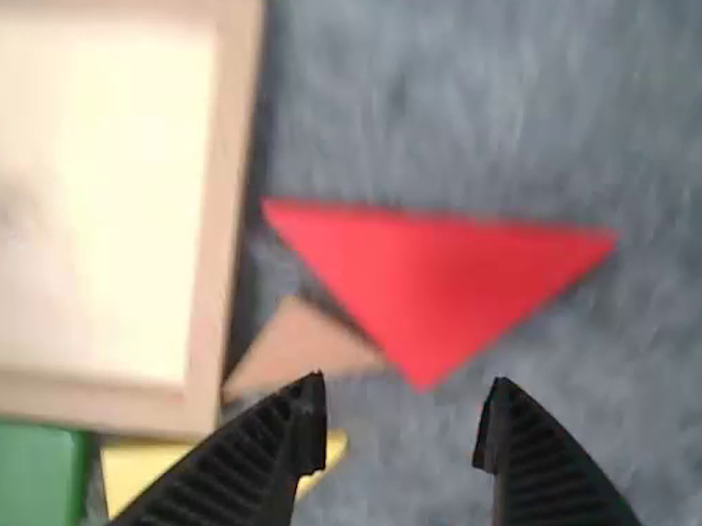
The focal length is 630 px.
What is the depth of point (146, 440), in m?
0.18
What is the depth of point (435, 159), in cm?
17.0
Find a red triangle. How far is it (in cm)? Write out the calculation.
Position in the image: (434, 287)
Edges: (423, 387), (439, 215)
Apparent size = √((439 − 423)² + (387 − 215)²) = 173 px
True size ≈ 4.8 cm
Depth = focal length × true size ÷ apparent size = 630 × 4.8 ÷ 173 = 17.5 cm
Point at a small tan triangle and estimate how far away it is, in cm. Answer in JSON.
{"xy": [300, 343], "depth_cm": 16.9}
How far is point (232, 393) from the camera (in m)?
0.17
